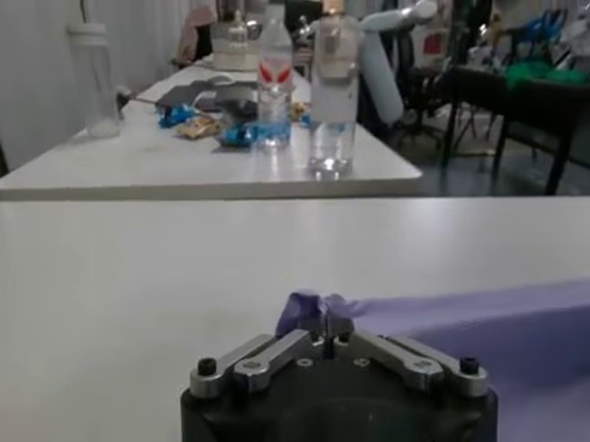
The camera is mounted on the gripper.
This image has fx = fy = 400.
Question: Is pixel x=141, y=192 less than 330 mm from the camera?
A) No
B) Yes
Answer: A

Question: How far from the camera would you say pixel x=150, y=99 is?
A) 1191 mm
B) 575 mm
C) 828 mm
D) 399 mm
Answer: A

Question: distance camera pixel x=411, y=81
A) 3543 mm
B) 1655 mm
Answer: A

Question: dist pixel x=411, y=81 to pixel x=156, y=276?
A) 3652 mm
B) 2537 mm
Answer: A

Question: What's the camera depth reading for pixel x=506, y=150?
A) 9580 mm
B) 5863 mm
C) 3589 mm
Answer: C

